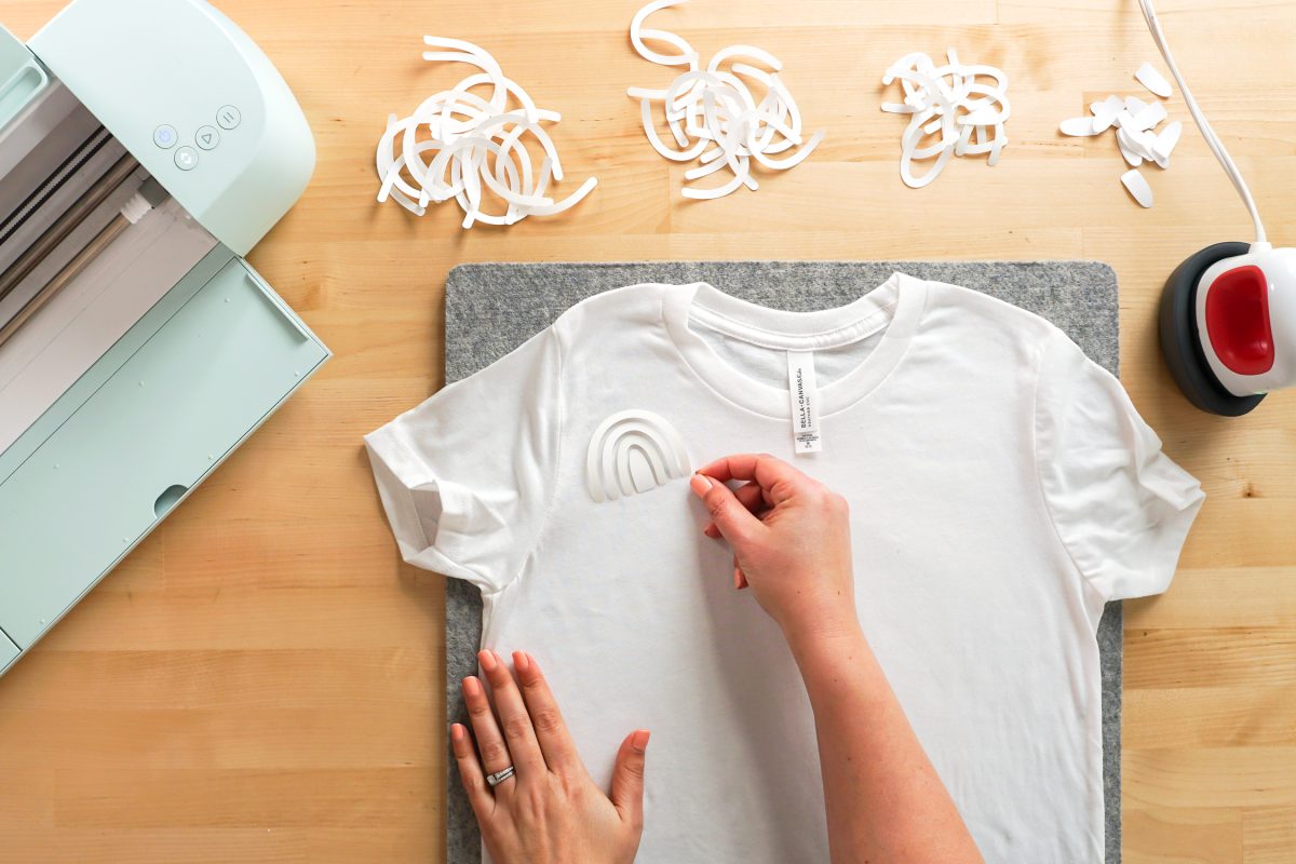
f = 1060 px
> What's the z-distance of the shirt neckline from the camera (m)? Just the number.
0.636
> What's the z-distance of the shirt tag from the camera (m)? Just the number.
0.633
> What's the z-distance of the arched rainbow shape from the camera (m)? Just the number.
0.633
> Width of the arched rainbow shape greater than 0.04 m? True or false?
True
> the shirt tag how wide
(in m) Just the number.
0.016
